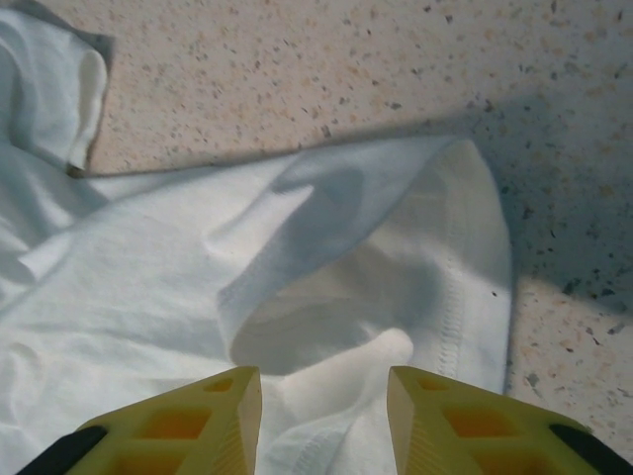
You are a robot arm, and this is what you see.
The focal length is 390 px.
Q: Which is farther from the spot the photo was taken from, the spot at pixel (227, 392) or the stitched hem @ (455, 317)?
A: That's the stitched hem @ (455, 317).
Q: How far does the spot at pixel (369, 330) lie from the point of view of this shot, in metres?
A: I'd say 0.140 metres.
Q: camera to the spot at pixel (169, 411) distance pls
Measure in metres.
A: Close to 0.071 metres.
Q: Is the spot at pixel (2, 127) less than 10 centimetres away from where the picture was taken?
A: no
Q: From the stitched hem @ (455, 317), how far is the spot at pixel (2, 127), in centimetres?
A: Roughly 28.4 centimetres in a straight line.
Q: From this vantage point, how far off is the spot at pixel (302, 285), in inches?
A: That's 5.9 inches.
